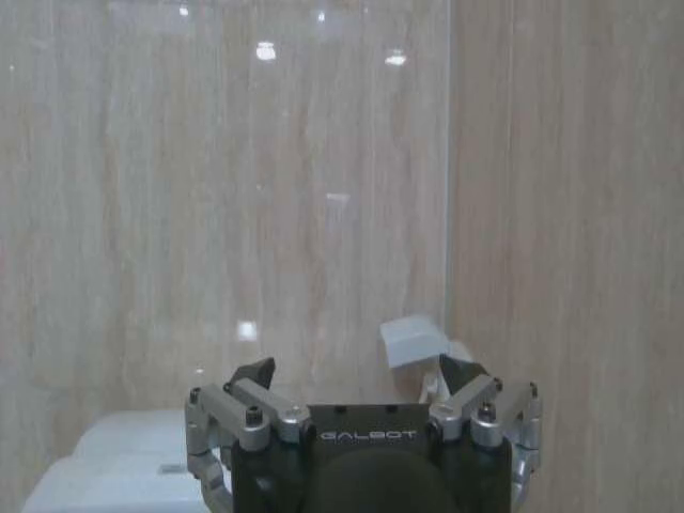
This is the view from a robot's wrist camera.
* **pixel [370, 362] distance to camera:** 76 centimeters
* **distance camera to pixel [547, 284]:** 42 centimeters
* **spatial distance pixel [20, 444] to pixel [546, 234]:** 103 centimeters
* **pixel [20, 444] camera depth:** 72 centimeters
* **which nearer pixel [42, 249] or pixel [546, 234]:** pixel [546, 234]
